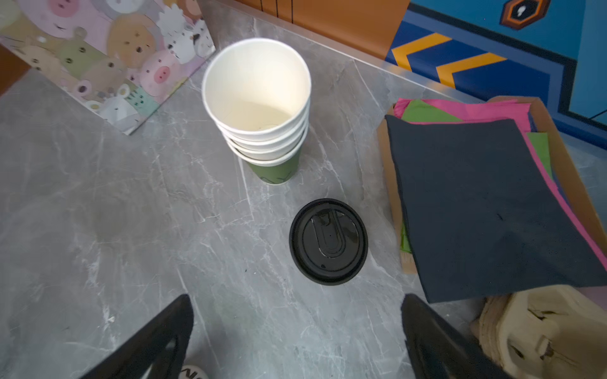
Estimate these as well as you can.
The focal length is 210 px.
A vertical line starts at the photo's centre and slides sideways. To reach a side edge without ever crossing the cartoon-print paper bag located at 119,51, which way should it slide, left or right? right
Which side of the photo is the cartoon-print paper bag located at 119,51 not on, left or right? right
